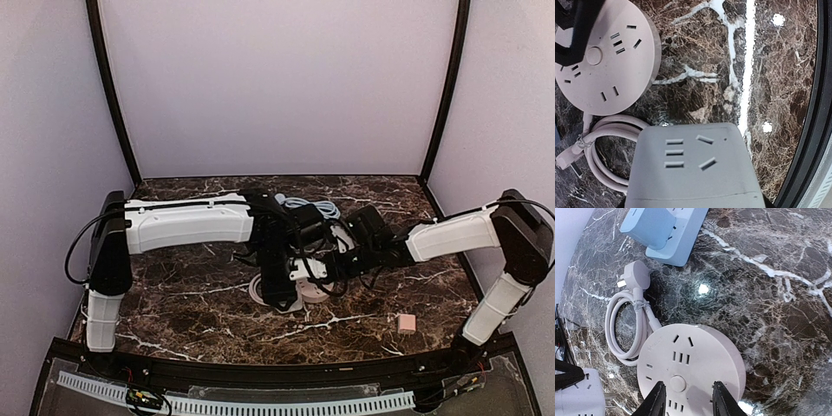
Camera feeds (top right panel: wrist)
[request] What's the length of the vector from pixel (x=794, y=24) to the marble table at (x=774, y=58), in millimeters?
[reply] Best guess: 44 millimeters.
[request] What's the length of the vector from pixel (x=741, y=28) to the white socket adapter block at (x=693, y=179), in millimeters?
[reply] Best guess: 129 millimeters.
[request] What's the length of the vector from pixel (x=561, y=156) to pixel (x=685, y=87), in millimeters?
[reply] Best guess: 154 millimeters.
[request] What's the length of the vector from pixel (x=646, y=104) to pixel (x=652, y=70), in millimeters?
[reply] Best guess: 47 millimeters.
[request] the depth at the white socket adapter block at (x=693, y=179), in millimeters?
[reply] It's roughly 61 millimeters from the lens.
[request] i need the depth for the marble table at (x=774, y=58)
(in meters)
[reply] The depth is 0.143 meters.
